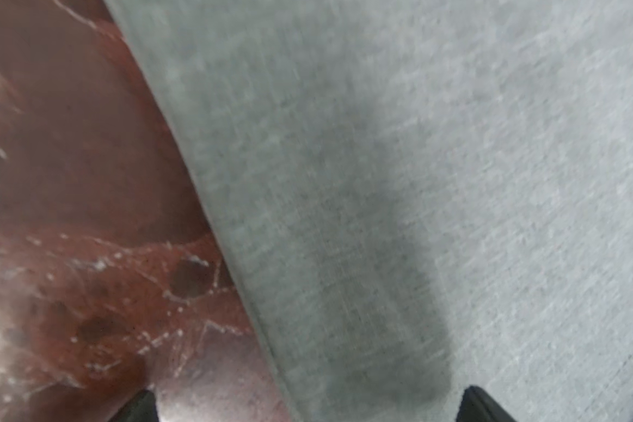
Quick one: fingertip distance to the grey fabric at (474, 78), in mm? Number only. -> 92
